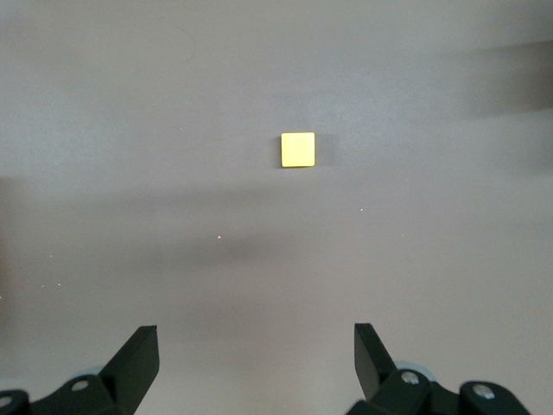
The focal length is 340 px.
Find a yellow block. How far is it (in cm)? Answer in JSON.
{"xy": [298, 144], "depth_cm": 49.8}
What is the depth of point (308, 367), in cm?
61.1
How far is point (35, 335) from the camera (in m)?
0.632
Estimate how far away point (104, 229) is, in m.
0.589
